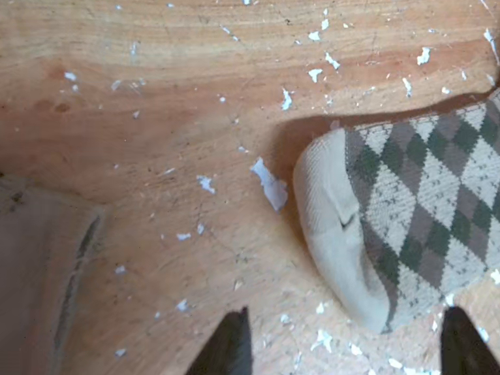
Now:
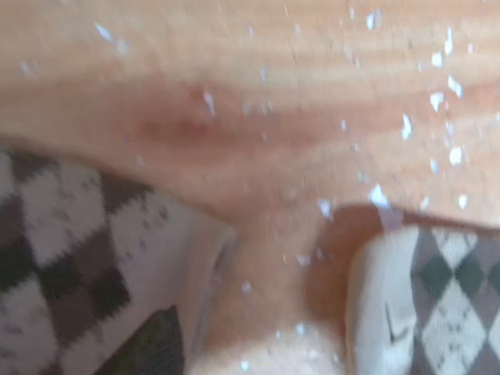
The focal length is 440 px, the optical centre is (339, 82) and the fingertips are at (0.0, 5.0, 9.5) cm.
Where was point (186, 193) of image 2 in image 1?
[45, 175]
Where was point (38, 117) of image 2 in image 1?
out of view
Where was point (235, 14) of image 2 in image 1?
out of view
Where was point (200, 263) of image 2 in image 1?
[64, 248]
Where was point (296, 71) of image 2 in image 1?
[170, 48]
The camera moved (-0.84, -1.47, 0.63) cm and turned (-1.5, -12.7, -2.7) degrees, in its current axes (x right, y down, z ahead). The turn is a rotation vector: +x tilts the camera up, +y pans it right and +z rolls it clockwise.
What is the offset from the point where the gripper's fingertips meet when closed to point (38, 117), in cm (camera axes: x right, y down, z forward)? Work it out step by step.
Same point in image 1: out of view, so can't triangulate
Depth by eye ≈ 14.1 cm
Right of the camera = (x − centre x) × depth / focal length = (38 − 339) × 14.1 / 440 = -9.6 cm
Down from the camera = (y − centre y) × depth / focal length = (117 − 82) × 14.1 / 440 = 1.1 cm
Offset = (right, down, depth) − fingertips = (-9.6, 1.1, 14.1) − (0.0, 5.0, 9.5) = (-9.6, -3.9, 4.6) cm
Would closing now pinch that exact spot? no
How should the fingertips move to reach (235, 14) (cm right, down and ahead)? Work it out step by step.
Same point in image 1: out of view, so can't triangulate
Depth by eye ≈ 16.6 cm
Right of the camera ≈ -3.9 cm
Down from the camera ≈ -2.4 cm
Offset = (right, down, depth) − fingertips = (-3.9, -2.4, 16.6) − (0.0, 5.0, 9.5) = (-3.9, -7.4, 7.1) cm
Would closing now pinch that exact spot? no
